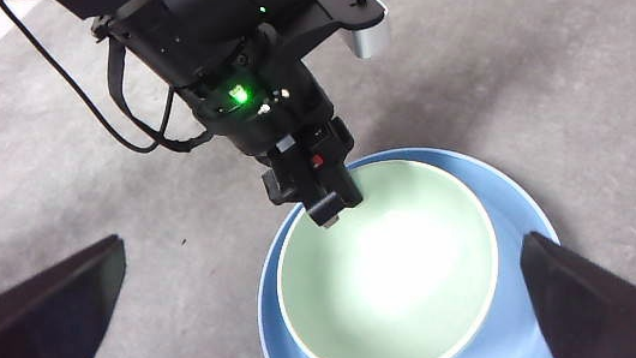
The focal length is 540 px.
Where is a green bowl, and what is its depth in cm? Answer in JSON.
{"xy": [387, 291], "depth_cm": 36.3}
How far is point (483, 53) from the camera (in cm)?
45.8
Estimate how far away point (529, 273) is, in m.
0.12
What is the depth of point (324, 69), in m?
0.51
